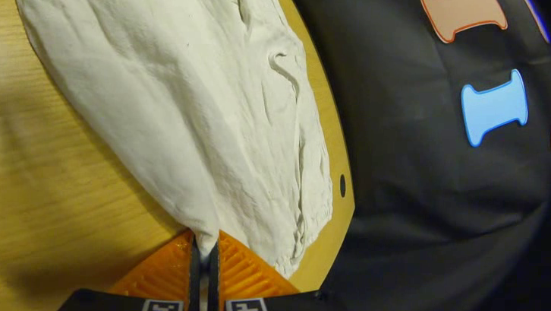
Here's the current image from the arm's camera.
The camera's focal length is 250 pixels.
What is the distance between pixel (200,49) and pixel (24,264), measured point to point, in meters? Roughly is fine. 0.19
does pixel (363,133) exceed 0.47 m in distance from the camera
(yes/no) Yes
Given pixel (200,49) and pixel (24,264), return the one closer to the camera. pixel (24,264)
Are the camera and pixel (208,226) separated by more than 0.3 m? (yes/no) No
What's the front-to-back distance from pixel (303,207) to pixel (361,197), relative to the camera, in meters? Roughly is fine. 0.37
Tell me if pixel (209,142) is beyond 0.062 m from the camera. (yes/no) Yes
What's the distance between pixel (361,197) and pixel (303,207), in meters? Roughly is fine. 0.44
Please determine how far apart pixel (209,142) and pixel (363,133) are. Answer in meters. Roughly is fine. 0.52
